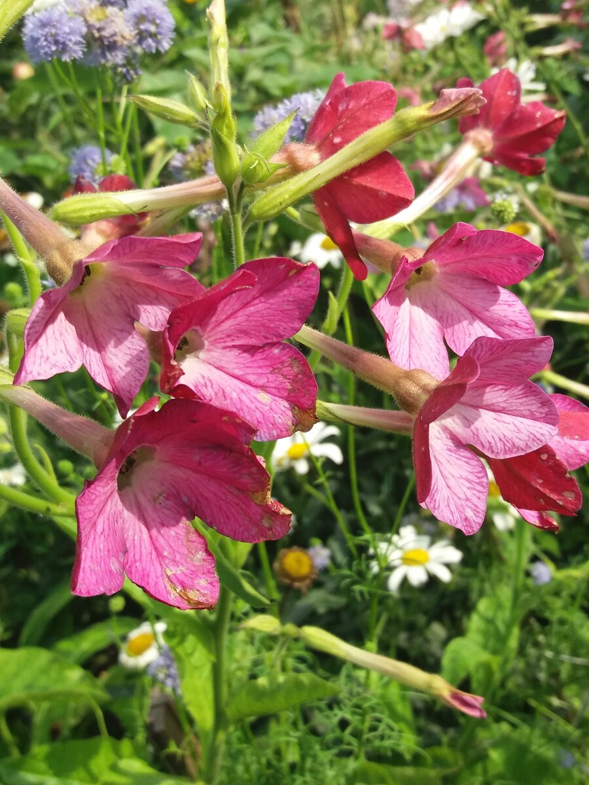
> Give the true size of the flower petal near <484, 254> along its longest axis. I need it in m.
I make the flower petal near <484, 254> about 0.026 m.
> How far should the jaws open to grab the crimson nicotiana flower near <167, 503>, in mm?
Just about 51 mm.
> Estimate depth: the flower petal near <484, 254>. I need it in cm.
Roughly 27.4 cm.
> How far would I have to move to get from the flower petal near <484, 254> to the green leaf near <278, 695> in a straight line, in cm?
Estimated: 15.9 cm.
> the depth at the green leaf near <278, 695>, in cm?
35.6 cm.
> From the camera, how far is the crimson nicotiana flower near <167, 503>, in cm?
Estimated at 26.1 cm.
